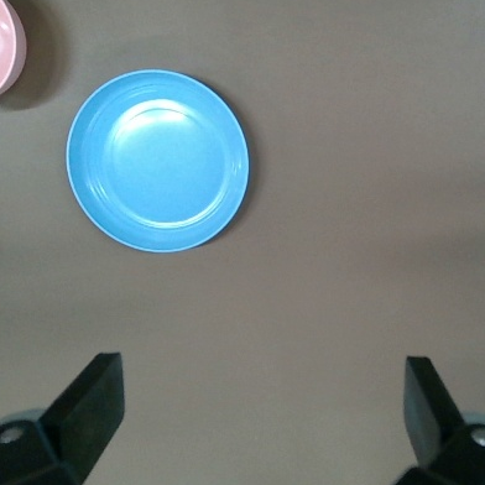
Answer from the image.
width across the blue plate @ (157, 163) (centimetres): 20
